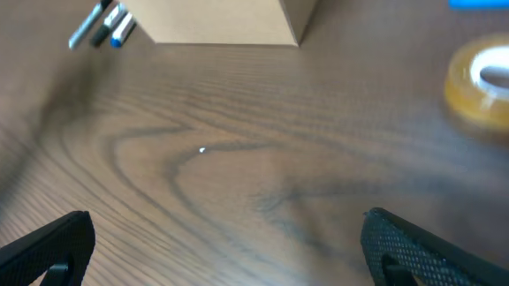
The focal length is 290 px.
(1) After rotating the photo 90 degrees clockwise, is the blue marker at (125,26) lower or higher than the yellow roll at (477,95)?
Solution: higher
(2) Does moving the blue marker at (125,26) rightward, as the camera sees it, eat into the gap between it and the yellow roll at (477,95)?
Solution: yes
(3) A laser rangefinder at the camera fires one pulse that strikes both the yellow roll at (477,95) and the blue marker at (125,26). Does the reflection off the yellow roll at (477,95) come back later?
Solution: no
